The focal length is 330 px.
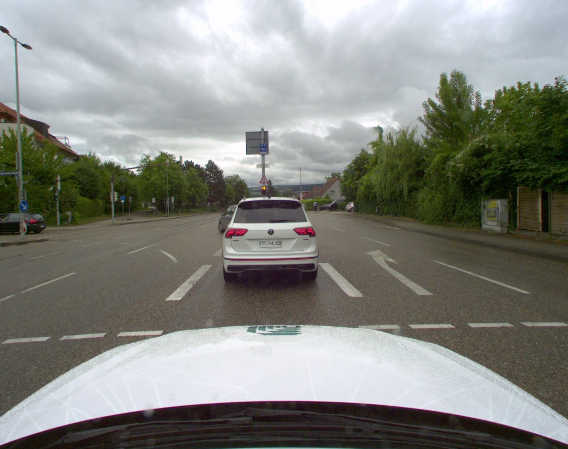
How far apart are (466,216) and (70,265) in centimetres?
1656

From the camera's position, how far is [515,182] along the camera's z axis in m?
12.9

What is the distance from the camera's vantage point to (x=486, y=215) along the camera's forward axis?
14801 millimetres

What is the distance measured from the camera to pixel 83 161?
1826 inches

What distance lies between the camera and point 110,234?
65.0 ft

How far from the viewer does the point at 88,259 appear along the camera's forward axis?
997 cm

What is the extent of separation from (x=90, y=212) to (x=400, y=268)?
132 feet

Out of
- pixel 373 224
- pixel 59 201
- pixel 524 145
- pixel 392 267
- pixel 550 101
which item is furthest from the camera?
pixel 59 201

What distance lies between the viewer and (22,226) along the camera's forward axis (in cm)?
1615

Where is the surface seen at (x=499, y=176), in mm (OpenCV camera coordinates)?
(8293, -1880, 13052)

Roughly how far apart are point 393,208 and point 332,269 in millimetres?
24912

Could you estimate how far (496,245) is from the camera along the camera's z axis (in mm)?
11539

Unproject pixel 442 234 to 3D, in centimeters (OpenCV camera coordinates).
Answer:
(687, 39, 1488)

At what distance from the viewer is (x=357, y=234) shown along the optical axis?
1580cm

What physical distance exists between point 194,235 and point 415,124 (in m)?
19.0

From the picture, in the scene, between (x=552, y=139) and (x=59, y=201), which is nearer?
(x=552, y=139)

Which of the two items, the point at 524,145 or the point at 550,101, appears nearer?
the point at 550,101

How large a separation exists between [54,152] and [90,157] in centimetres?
1920

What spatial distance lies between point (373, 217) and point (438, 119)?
49.9 feet

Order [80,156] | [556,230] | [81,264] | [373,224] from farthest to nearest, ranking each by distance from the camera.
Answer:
[80,156] → [373,224] → [556,230] → [81,264]

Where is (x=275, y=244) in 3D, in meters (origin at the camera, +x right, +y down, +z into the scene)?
(-0.16, 0.32, 5.65)

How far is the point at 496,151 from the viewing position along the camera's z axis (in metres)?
12.9

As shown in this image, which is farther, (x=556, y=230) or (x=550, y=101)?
(x=556, y=230)
